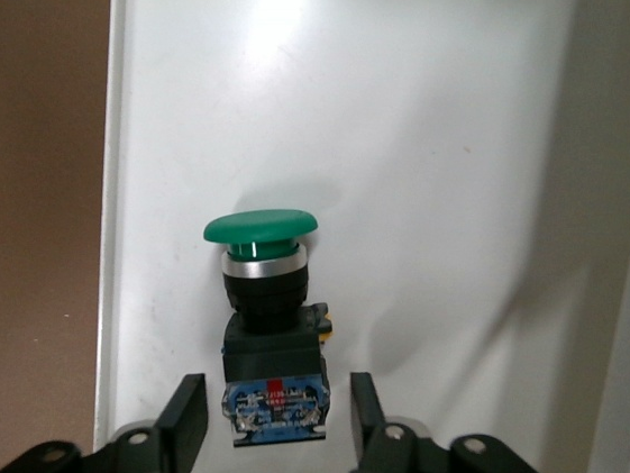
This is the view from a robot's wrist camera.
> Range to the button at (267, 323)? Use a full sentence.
Measured from the camera, the button at (267, 323) is 17.7 centimeters away.
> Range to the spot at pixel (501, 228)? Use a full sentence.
Measured from the camera, the spot at pixel (501, 228) is 22.7 centimeters away.
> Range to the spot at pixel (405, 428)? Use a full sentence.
Measured from the camera, the spot at pixel (405, 428) is 11.7 centimeters away.
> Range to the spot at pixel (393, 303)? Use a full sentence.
Measured from the camera, the spot at pixel (393, 303) is 23.2 centimeters away.
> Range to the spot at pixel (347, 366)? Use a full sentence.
Measured from the camera, the spot at pixel (347, 366) is 23.6 centimeters away.
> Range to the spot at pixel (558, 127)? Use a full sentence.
Measured from the camera, the spot at pixel (558, 127) is 22.1 centimeters away.
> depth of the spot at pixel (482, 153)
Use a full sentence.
Along the camera's viewing axis, the spot at pixel (482, 153) is 22.2 centimeters out.
